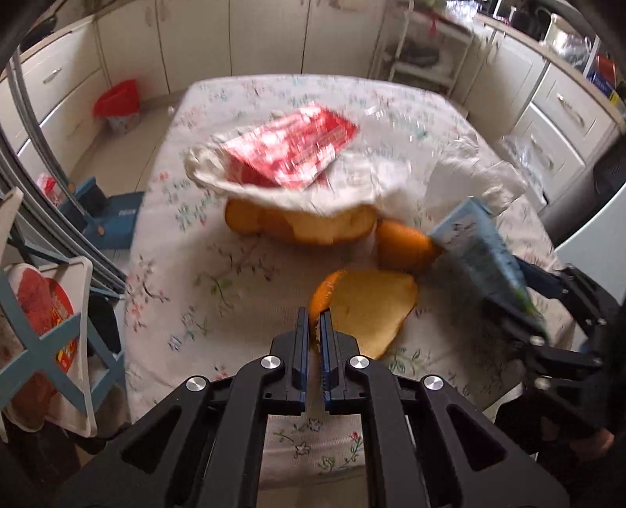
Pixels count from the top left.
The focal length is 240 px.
Is it the case that the point at [369, 237] is closer to the camera than the point at [157, 264]?
no
What's the camera's distance to the floral tabletop at [196, 281]? Report lengths in centimetres. Leave out the unit.
15.3
please estimate depth for the orange peel at [372, 309]
Report lengths in centimetres. Leave out the unit.
14.5
what depth is the point at [309, 423] at
Report lengths in centimetres. Leave out the unit.
11.7
Find the depth of the point at [162, 145]. Report lengths in centimetres. Leave out the unit.
21.6
I'd like the distance from the camera to the point at [450, 159]. Report lengths in centimetres. Leave out the unit.
16.3
Tell me the distance from the viewpoint to the point at [510, 254]. Report lengths in centimetres. Leave out the unit.
12.6
How far is the point at [149, 385] from where the picture was taken? Report lengths in centimetres. Leave out the unit.
11.1
